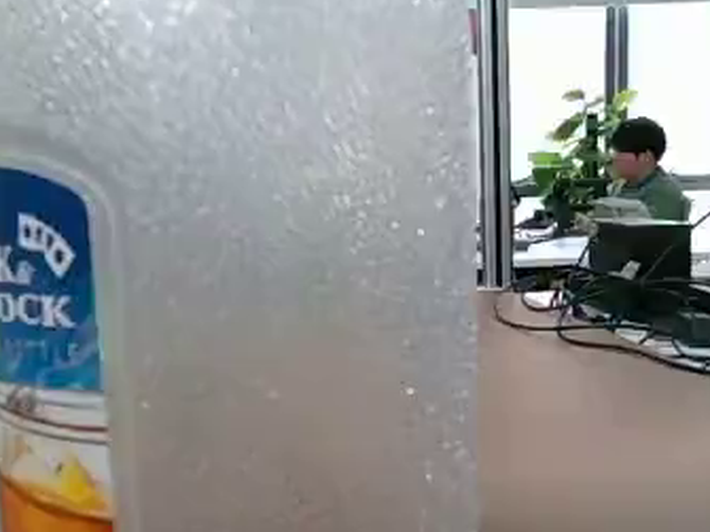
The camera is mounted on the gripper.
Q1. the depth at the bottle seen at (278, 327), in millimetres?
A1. 114

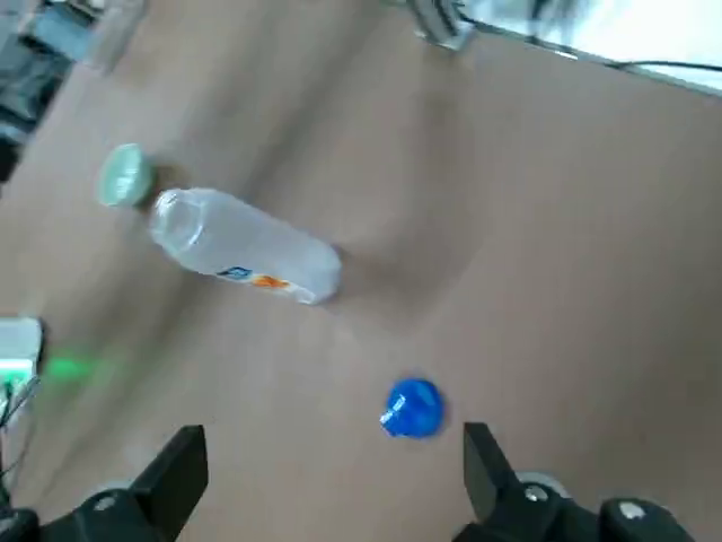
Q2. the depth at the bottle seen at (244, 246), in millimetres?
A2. 450

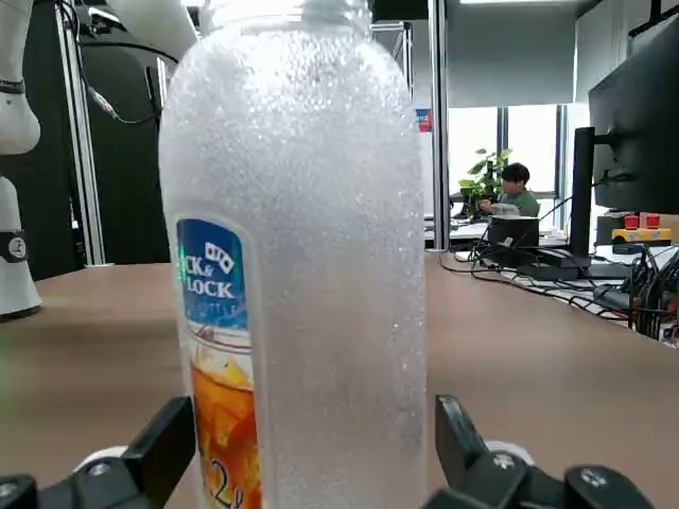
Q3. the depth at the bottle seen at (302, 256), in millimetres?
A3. 114

